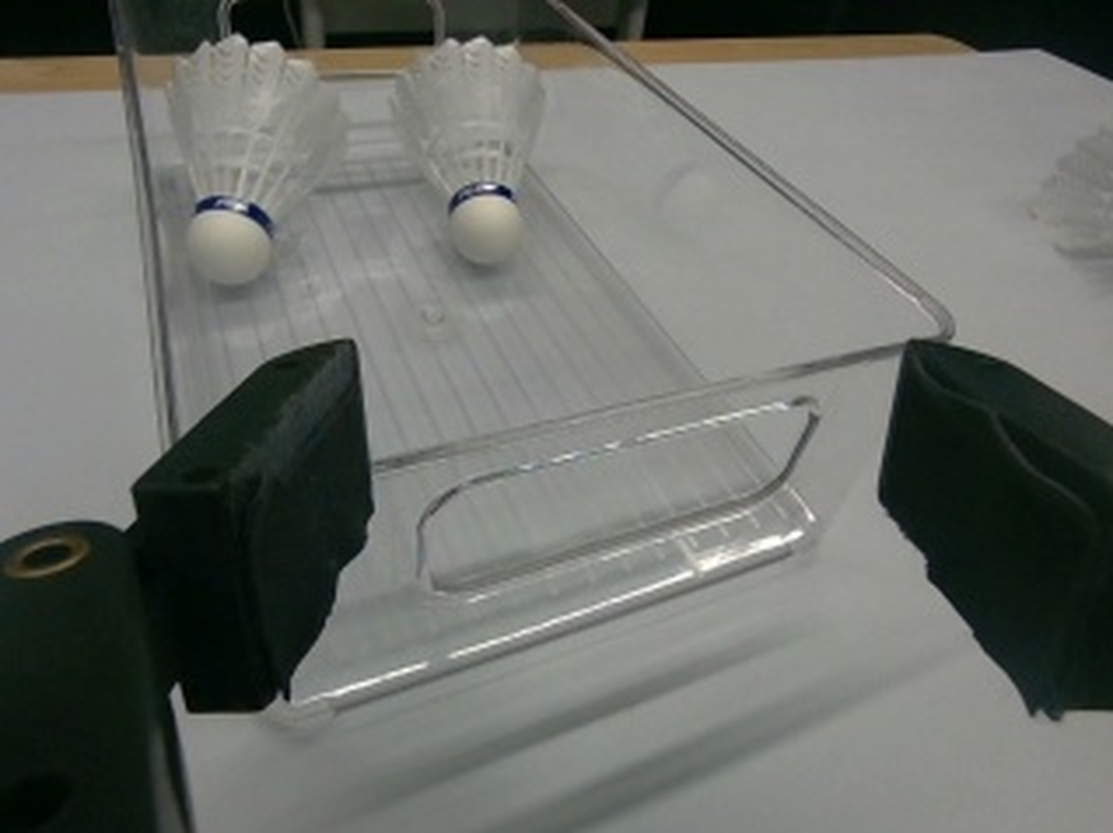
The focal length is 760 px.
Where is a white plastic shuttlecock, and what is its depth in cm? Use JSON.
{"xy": [257, 113], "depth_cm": 25.6}
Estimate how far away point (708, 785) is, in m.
0.163
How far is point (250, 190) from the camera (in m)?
0.249
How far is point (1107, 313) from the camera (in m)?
0.335
